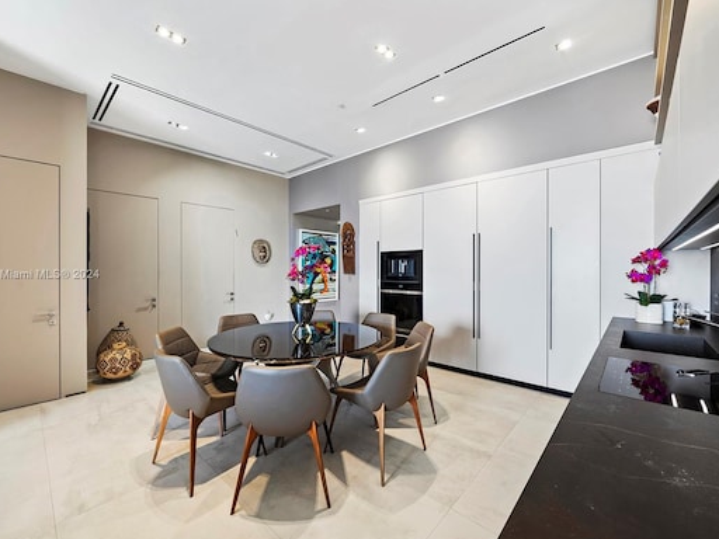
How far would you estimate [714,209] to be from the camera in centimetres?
89

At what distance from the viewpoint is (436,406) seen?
9.69ft

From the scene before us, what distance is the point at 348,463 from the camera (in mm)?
2131

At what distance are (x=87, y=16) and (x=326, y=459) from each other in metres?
3.70

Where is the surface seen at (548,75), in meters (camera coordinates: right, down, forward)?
(1.87, -1.91, 3.07)

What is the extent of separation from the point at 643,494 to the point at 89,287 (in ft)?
17.8

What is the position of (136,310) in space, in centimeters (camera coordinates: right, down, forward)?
(-314, 60, 456)

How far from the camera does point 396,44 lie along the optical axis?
2.69 m

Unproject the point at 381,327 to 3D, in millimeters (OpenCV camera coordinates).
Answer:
(250, 646, 3424)

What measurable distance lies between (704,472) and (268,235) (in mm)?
6101

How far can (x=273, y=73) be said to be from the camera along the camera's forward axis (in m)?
3.12

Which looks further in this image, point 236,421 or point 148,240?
point 148,240

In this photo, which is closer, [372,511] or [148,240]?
[372,511]

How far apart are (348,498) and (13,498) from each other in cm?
199

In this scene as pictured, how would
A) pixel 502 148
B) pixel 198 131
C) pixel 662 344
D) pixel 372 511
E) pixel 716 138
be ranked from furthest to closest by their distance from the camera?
pixel 198 131 → pixel 502 148 → pixel 662 344 → pixel 372 511 → pixel 716 138

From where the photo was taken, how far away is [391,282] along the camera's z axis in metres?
4.57

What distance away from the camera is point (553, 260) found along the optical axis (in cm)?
312

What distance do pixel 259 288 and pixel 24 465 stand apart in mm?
3850

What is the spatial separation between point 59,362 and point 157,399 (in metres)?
1.09

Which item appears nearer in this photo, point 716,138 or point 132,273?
point 716,138

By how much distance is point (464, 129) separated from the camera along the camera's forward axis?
3.93m

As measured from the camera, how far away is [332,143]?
4813 mm

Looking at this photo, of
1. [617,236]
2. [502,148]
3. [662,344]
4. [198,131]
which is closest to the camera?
[662,344]
